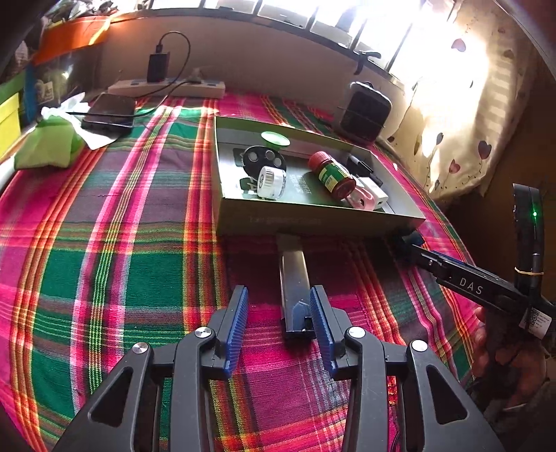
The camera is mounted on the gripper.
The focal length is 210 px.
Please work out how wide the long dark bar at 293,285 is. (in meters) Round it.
approximately 0.02 m
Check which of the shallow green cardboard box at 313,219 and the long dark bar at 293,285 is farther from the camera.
the shallow green cardboard box
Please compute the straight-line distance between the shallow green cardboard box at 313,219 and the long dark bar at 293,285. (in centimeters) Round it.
approximately 5 cm
